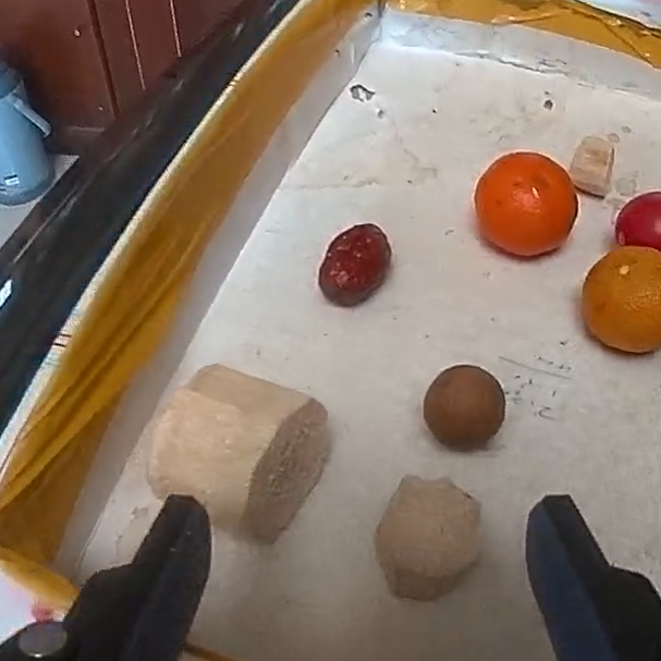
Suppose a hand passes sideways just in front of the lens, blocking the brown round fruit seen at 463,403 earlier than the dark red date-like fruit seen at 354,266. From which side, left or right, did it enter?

Right.

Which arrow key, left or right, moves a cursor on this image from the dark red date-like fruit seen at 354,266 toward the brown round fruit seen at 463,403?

Right.

